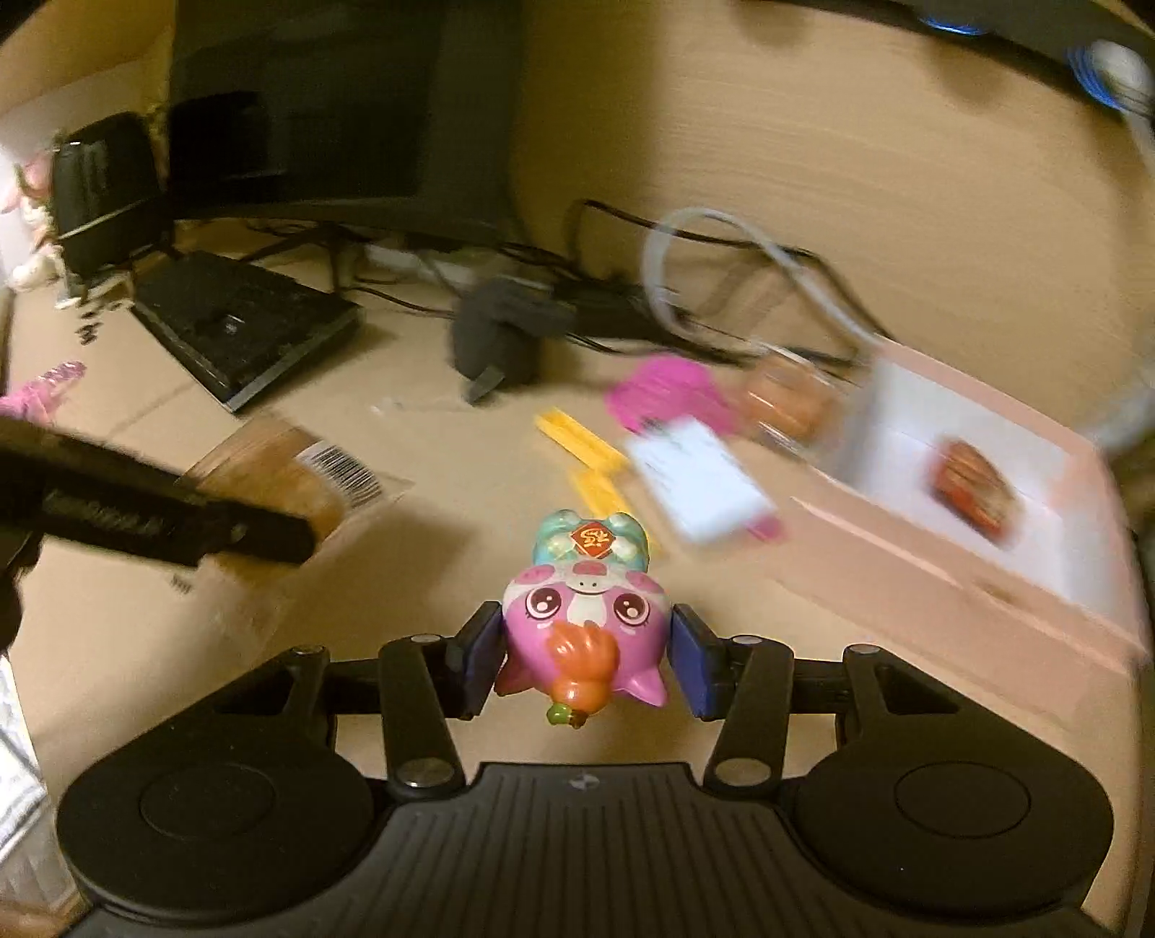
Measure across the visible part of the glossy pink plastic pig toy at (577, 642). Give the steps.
Real size ≈ 3.8 cm
Edge pixels: (508, 639), (665, 646)
Size in pixels = √((665 - 508)² + (646 - 639)²) = 157 px
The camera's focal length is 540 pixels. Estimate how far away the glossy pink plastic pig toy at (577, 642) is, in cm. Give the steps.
Depth = focal length · real size / size in pixels = 540 · 3.8 / 157 = 13.1 cm
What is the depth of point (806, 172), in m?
0.320
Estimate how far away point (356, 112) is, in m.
0.322
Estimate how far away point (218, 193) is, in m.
0.446
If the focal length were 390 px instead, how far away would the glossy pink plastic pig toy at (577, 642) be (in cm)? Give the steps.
Depth = focal length · real size / size in pixels = 390 · 3.8 / 157 = 9.4 cm
